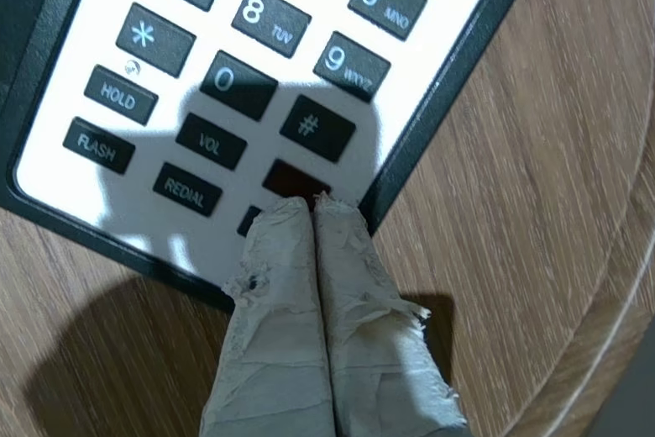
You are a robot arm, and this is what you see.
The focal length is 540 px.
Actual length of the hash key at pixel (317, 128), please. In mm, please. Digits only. 14
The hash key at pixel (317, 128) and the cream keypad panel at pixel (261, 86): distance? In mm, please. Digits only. 15
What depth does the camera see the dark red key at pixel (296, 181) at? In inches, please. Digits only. 5
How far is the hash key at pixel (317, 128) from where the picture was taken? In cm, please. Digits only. 12
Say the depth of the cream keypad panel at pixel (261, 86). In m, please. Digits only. 0.12
